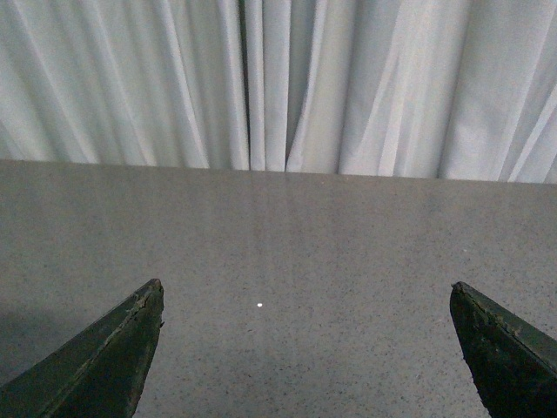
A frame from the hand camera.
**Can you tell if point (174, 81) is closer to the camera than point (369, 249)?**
nope

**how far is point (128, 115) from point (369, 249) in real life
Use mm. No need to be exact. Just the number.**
539

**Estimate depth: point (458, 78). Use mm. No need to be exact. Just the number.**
565

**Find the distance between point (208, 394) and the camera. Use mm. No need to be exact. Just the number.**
314

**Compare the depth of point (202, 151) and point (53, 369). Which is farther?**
point (202, 151)

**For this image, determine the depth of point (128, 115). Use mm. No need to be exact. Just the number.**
696

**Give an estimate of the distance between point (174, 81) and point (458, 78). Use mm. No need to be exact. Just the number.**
499

